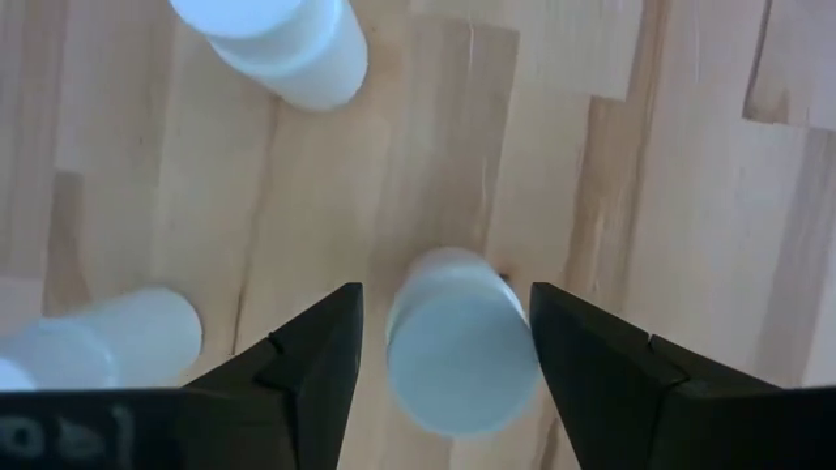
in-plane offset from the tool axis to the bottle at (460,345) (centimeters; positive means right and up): (0.0, -0.3)
